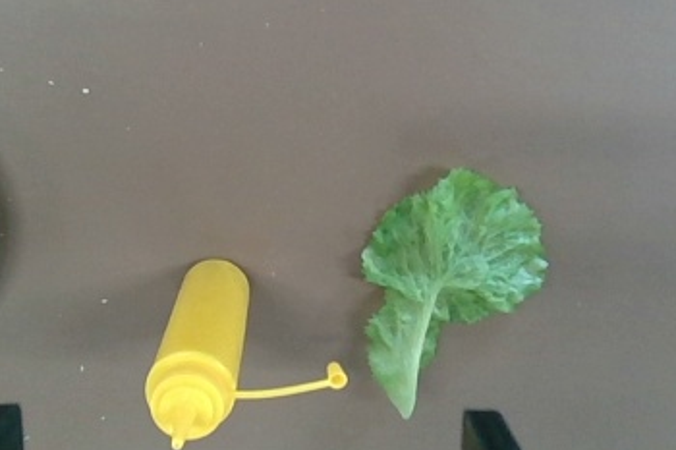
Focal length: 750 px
Q: left or right of the jaws: the green lettuce leaf
A: right
Q: How far do I shift left or right to line up with the yellow squeeze bottle? [metres] Round it.
A: 0.04m to the left
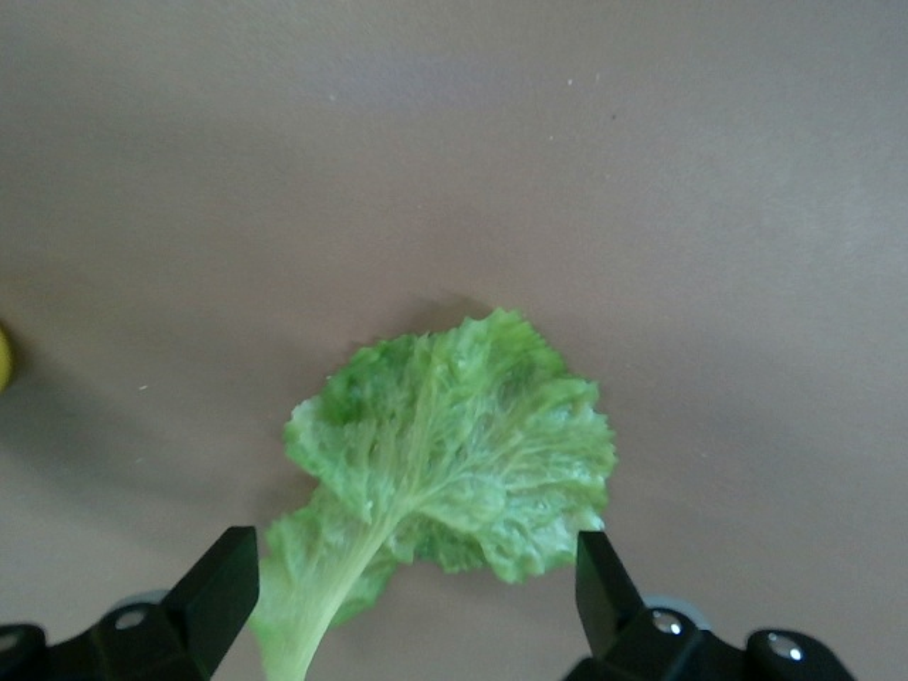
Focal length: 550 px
Q: left or right of the jaws: the green lettuce leaf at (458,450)
A: right
